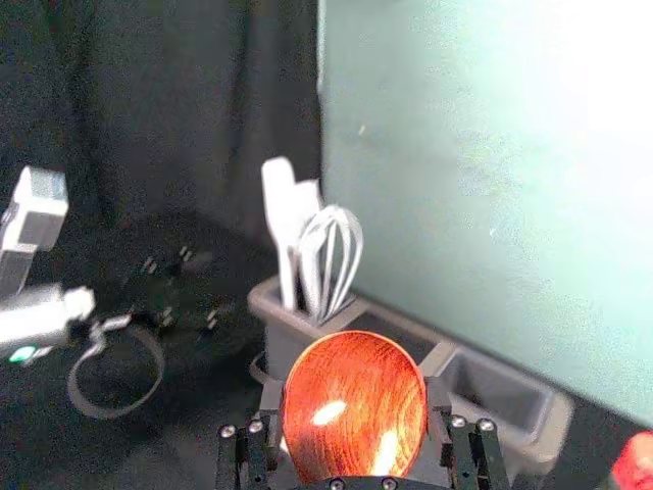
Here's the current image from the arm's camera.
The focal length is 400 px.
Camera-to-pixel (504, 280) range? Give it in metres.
0.784
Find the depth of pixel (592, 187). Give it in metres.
0.639
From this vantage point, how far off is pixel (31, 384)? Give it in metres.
0.433
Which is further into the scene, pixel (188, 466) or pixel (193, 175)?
pixel (193, 175)
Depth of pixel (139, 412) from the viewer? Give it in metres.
0.411
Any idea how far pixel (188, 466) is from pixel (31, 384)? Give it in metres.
0.212
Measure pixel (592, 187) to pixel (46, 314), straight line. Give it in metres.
0.746
